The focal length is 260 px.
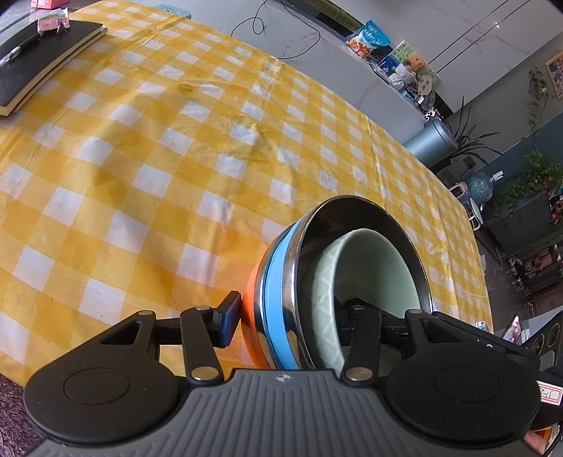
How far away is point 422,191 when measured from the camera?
1.694 feet

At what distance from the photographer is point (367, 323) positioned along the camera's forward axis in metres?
0.08

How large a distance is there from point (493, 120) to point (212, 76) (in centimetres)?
233.1

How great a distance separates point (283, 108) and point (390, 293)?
30.4 cm

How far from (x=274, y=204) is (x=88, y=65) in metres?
0.29

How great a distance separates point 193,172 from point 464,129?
210.9cm

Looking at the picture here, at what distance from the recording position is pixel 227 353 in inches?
6.93

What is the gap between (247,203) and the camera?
24.4cm

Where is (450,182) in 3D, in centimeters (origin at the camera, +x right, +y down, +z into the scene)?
(157.0, -49.1, 204.8)

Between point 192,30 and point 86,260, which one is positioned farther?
point 192,30

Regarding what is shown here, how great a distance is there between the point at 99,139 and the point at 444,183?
93.21 inches

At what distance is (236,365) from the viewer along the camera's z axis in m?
0.18

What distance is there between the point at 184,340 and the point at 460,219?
2.565 ft

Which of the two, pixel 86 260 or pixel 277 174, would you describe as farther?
pixel 277 174

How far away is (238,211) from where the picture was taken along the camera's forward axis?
23.4 cm

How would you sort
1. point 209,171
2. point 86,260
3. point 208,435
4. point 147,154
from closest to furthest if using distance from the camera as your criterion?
point 208,435
point 86,260
point 147,154
point 209,171

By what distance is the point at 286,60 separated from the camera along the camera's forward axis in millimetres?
1247

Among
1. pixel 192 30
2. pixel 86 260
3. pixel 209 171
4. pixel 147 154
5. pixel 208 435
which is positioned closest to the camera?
pixel 208 435

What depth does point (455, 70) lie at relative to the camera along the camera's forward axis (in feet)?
4.15

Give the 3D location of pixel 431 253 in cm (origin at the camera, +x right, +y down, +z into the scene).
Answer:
(27.2, 3.5, 42.3)

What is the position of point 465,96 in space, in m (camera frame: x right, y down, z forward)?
(1.383, -1.045, 1.410)

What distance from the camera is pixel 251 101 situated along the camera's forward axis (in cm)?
31.9

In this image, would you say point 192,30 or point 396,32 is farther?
point 396,32
